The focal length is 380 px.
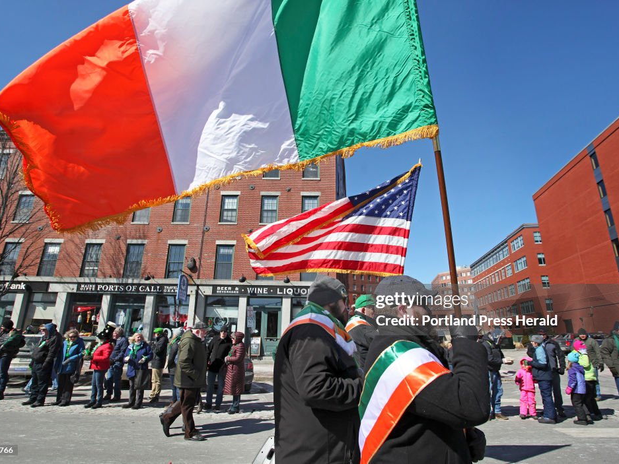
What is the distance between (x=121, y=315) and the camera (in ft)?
71.4

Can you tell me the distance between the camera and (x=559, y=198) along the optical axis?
39.9 metres

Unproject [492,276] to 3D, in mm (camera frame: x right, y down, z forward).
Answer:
(989, 243, 2083)

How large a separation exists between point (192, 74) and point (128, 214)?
151cm

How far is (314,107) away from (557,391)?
8488 millimetres

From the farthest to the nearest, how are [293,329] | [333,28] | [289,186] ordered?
[289,186] > [333,28] > [293,329]

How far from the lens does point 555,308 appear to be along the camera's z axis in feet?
6.39

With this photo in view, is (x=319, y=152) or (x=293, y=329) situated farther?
(x=319, y=152)

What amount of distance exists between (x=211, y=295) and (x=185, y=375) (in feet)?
50.6

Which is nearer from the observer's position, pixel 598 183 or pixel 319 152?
pixel 319 152

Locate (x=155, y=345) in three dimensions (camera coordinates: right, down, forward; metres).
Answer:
(-3.85, 2.84, 9.41)

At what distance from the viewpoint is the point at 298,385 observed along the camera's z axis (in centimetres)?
238

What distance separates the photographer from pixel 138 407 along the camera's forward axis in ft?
29.0

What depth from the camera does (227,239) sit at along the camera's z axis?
73.7 feet

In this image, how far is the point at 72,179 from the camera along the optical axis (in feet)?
11.1

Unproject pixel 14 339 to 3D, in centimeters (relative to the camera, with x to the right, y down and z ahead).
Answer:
(-755, 275, 952)

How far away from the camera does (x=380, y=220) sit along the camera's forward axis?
15.4 ft

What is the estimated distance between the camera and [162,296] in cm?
2180

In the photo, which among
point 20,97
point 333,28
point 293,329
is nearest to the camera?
point 293,329

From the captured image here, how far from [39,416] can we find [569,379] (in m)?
11.0

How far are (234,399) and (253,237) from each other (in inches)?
228

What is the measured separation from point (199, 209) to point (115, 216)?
20.4 meters
